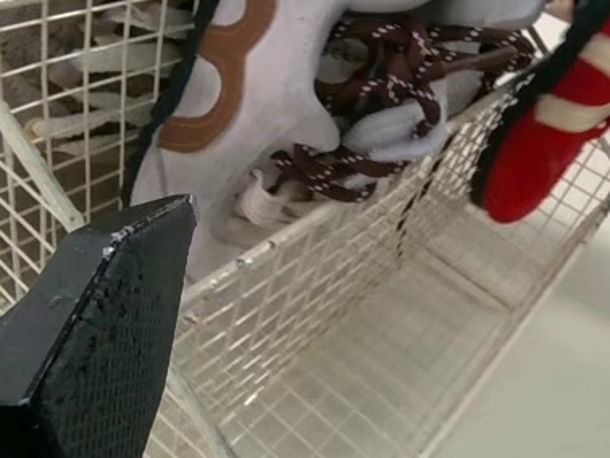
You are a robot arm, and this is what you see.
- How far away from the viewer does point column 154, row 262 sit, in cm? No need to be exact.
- 8 centimeters
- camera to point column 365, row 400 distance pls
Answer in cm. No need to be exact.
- 31 centimeters
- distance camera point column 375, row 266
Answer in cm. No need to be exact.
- 32 centimeters
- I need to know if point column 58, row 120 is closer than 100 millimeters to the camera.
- nope
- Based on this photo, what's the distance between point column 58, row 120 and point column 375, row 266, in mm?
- 174 millimeters
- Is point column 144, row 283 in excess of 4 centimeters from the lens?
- yep
